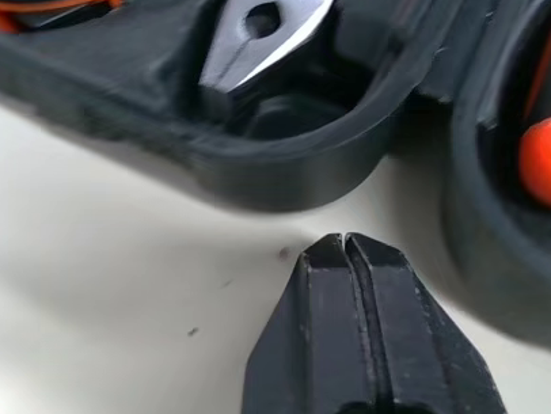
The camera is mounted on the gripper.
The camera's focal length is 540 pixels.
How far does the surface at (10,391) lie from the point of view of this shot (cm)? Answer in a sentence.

That's 10 cm.

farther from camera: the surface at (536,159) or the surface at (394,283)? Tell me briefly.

Farther: the surface at (536,159)

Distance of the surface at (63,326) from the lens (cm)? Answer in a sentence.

Its depth is about 11 cm.

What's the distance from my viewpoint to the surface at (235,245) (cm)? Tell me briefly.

About 11 cm from the camera.

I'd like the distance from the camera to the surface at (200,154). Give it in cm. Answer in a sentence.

The depth is 10 cm.

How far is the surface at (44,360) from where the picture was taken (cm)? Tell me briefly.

10 cm.

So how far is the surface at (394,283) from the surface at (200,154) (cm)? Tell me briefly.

Just about 4 cm.

